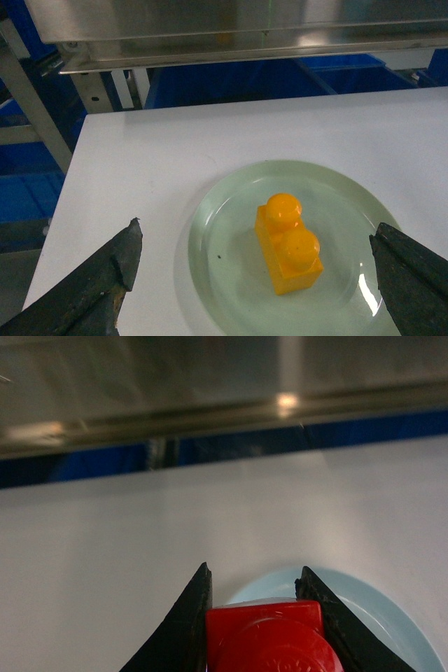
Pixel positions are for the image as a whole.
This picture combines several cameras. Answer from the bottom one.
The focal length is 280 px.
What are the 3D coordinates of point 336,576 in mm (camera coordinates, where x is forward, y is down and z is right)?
(241, 58, 93)

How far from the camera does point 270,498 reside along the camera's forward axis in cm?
30.7

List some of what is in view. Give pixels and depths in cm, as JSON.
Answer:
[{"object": "red brick", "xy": [269, 636], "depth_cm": 6.7}, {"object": "pale blue dish", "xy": [392, 616], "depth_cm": 22.2}]

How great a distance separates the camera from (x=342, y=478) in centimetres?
31.9

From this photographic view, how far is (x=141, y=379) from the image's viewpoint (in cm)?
22.9

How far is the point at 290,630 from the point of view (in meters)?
0.07

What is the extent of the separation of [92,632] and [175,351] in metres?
0.24

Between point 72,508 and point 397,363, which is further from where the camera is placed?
point 72,508

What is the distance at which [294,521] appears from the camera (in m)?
0.29

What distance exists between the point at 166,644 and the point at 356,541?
0.824 ft

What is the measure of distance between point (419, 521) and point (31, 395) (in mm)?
375

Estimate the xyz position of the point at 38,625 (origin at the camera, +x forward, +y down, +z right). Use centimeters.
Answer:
(24.7, 10.2, -16.8)

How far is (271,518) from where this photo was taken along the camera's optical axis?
293mm

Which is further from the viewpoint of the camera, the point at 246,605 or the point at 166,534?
the point at 166,534

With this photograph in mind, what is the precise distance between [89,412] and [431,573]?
13.35 inches

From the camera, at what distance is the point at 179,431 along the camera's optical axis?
31.9 centimetres

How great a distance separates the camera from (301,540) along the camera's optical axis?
276mm

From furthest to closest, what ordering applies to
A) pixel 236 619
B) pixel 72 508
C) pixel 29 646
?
pixel 72 508
pixel 29 646
pixel 236 619
